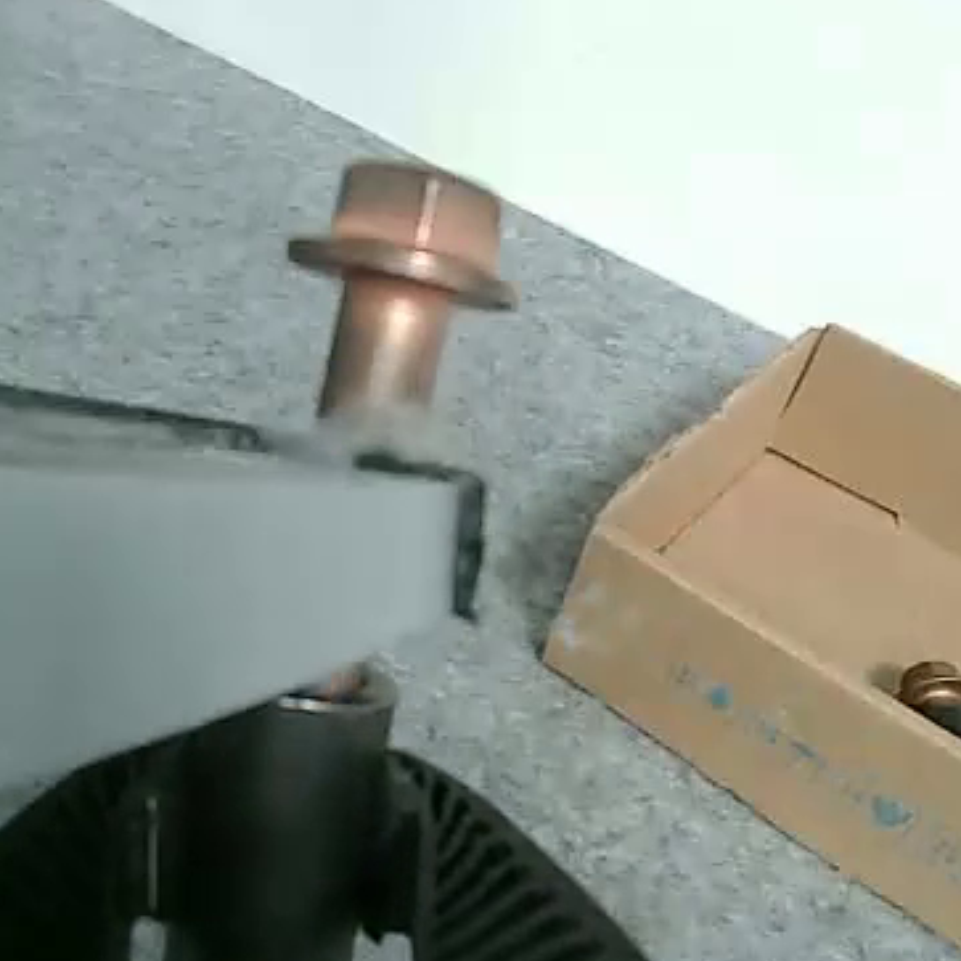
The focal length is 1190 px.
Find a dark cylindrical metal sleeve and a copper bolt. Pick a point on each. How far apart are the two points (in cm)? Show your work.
Dark cylindrical metal sleeve: pixel (276, 792), depth ~ 11.1 cm
Copper bolt: pixel (411, 244), depth ~ 9.8 cm
Offset across the image ~ 4.9 cm
Depth offset = 11.1 - 9.8 = 1.3 cm
Distance = sqrt(offset across the image**2 + depth offset**2) = sqrt(4.9**2 + 1.3**2) = 5.1 cm
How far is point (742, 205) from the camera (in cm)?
46.9
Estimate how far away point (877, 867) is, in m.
0.280
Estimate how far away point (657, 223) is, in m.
0.493
